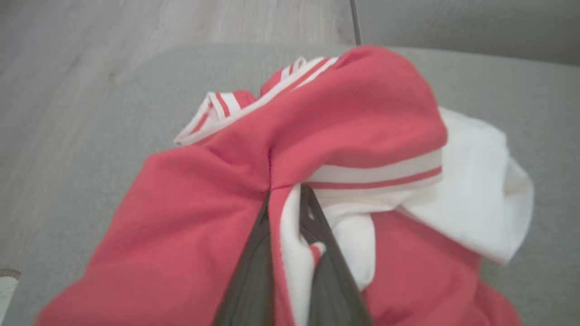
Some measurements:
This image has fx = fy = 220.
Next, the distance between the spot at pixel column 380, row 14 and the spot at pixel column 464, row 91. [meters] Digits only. 0.378
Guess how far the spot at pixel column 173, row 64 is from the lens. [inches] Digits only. 8.5
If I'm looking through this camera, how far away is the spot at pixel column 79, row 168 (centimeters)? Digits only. 17.0
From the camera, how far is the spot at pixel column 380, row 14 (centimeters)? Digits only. 45.0
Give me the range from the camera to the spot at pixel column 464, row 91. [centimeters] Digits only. 18.1
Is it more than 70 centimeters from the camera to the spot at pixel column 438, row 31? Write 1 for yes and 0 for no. 0
